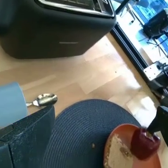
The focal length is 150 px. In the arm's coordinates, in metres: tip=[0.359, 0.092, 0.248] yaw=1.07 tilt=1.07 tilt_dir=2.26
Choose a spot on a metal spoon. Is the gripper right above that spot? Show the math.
Metal spoon: pixel (46, 99)
Spot straight below the gripper: (20, 158)
Offset right in the picture ≈ 0.022 m
Offset up in the picture ≈ 0.123 m
Picture right, in the arm's axes = (cos(yaw), sin(yaw)) = (cos(1.07), sin(1.07)) = (0.480, 0.877)
Picture up, in the arm's axes = (-sin(yaw), cos(yaw)) = (-0.877, 0.480)
Move = offset right · picture right + offset up · picture up = 0.022 · (0.480, 0.877) + 0.123 · (-0.877, 0.480) = (-0.097, 0.078) m
Goal = tip + move = (0.359, 0.092) + (-0.097, 0.078) = (0.262, 0.170) m
Length of the move = √((-0.097)² + 0.078²) = 0.124 m
Lined up (within 0.02 m)? 0.124 ≥ 0.02, so no
